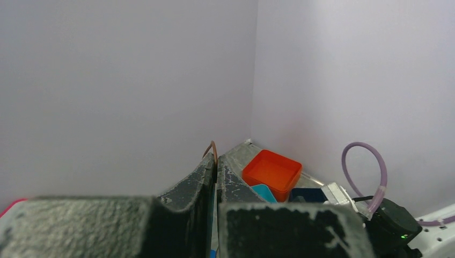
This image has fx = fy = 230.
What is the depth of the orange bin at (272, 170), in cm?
95.3
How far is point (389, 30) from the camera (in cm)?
61.1
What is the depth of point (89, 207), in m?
0.034
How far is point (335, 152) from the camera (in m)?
0.873
